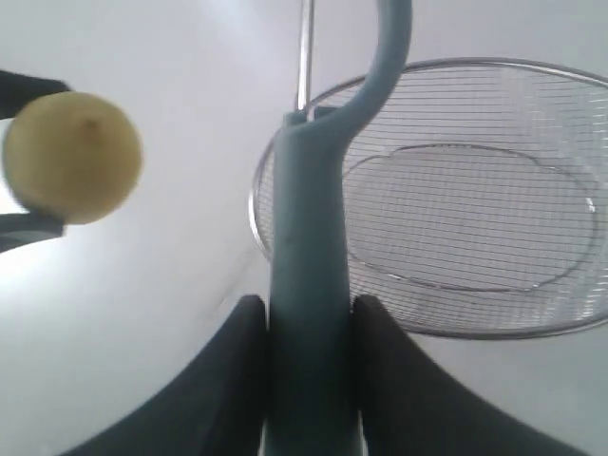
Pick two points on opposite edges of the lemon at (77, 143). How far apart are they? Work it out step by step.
Actual size ≈ 5.6 cm
Endpoints: (48, 213), (97, 96)
Size in pixels = √((97 - 48)² + (213 - 96)²) = 127 px
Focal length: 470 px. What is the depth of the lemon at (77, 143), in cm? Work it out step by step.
Depth = focal length · actual size / size in pixels = 470 · 5.6 / 127 = 20.7 cm
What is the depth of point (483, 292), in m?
0.354
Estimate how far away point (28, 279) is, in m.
0.566
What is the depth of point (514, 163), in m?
0.385
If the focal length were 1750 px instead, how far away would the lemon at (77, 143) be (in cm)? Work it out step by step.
Depth = focal length · actual size / size in pixels = 1750 · 5.6 / 127 = 77.2 cm
